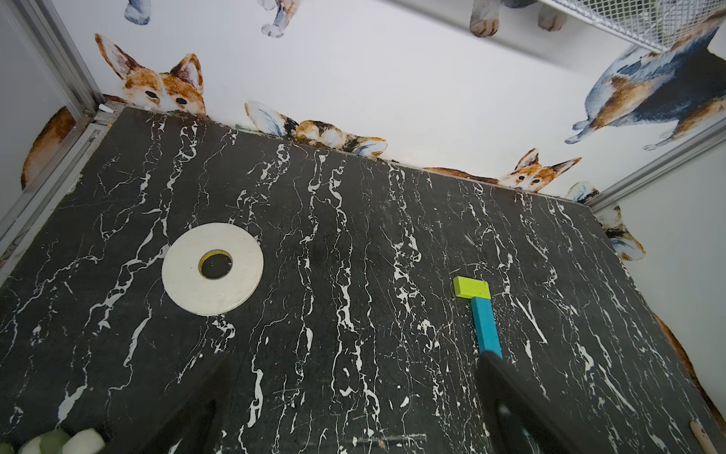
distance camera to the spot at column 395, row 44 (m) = 0.399
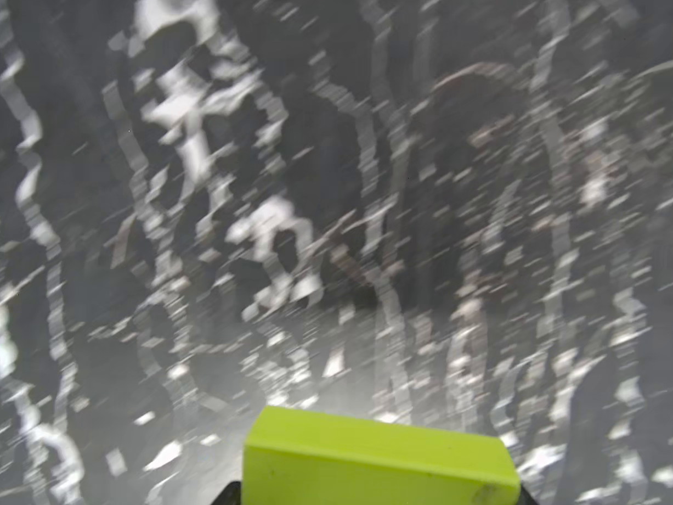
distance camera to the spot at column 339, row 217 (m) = 0.152
